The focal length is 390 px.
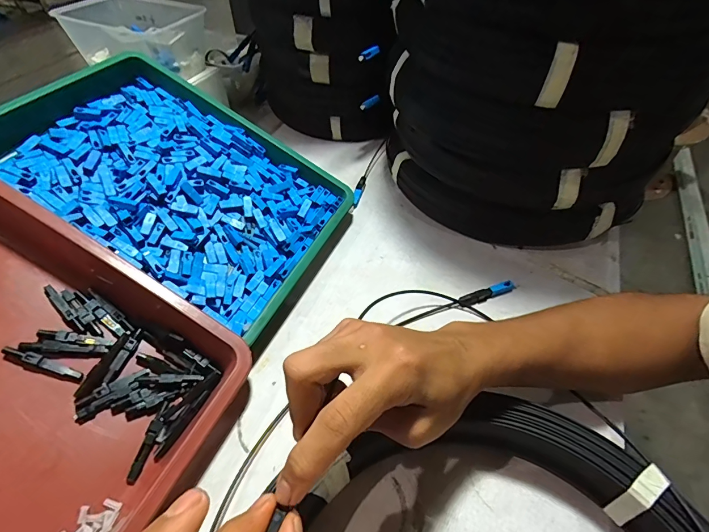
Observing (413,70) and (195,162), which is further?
(195,162)

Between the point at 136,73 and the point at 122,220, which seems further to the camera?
the point at 136,73

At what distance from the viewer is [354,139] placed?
0.575m

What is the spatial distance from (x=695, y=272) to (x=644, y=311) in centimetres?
135.1

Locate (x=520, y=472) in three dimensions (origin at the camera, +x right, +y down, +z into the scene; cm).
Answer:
(12.2, 15.1, 28.4)

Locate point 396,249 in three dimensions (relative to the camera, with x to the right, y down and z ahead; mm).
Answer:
(48, -18, 440)

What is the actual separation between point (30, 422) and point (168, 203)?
0.214 m

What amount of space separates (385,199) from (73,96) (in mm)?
369

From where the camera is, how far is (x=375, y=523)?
27.0cm

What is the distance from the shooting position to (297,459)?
17.6 cm

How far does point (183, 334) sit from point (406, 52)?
33.6cm

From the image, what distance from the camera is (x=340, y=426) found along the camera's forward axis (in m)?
0.176

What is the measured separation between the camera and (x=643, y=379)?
29.0 centimetres

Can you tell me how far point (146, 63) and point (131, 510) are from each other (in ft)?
1.494

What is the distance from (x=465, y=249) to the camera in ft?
1.445

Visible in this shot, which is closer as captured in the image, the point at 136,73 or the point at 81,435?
the point at 81,435

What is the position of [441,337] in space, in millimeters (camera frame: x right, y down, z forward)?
(55, 45, 246)

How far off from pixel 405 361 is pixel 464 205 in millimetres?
272

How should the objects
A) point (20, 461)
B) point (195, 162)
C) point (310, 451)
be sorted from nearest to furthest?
point (310, 451) → point (20, 461) → point (195, 162)

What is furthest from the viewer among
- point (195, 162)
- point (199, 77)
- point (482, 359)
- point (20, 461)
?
point (199, 77)

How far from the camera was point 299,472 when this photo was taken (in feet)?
0.571

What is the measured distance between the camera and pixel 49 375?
0.298 meters

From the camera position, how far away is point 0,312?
30.7cm
